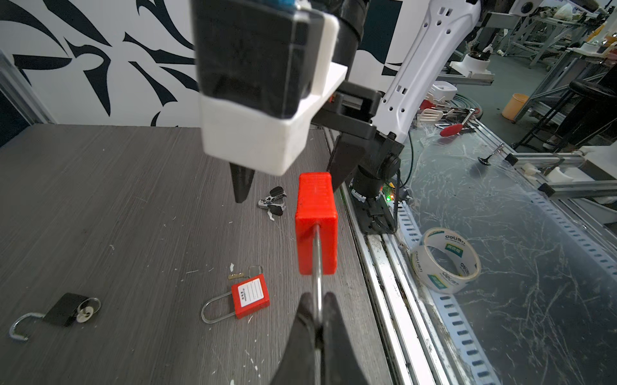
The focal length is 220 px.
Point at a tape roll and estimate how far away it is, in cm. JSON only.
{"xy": [442, 281], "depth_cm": 32.6}
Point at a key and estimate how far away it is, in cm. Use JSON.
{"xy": [255, 270], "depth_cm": 33.9}
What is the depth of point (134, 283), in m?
0.309
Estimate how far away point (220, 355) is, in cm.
26.5
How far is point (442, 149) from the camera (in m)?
0.625
